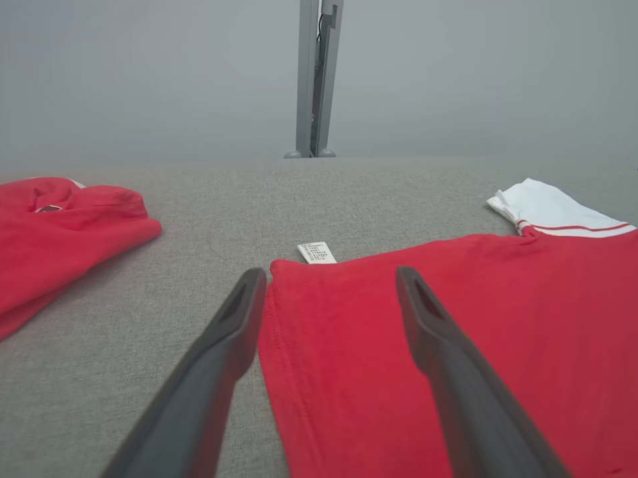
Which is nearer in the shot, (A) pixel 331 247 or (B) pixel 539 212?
(A) pixel 331 247

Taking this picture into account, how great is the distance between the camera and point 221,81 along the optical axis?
595 mm

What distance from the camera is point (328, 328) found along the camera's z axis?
0.693 ft

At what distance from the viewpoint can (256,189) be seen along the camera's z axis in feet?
1.140

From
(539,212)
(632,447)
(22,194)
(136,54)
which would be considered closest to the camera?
(632,447)

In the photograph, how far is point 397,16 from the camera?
1.904 feet

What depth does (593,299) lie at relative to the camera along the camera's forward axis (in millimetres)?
244

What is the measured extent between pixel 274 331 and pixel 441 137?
0.693 m

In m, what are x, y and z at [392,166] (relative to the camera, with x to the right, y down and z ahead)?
(0.094, -0.092, 0.417)

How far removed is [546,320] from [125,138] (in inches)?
27.92

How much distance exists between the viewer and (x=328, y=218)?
1.014ft

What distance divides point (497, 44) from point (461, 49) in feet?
0.247

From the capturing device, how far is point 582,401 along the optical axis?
0.183 metres

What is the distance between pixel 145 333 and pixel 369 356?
0.460ft

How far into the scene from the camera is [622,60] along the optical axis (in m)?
0.684

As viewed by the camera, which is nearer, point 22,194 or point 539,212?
point 22,194

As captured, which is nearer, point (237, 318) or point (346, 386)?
point (237, 318)

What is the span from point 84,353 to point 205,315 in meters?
0.071

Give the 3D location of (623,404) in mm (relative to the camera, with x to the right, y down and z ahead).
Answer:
(191, 104, 183)

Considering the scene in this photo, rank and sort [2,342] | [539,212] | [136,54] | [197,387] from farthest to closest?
1. [136,54]
2. [539,212]
3. [2,342]
4. [197,387]

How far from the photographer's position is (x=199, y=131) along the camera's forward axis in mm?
644

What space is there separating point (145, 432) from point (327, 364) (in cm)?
14.7

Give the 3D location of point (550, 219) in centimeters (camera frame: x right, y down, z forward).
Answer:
(24.6, -2.1, 33.1)
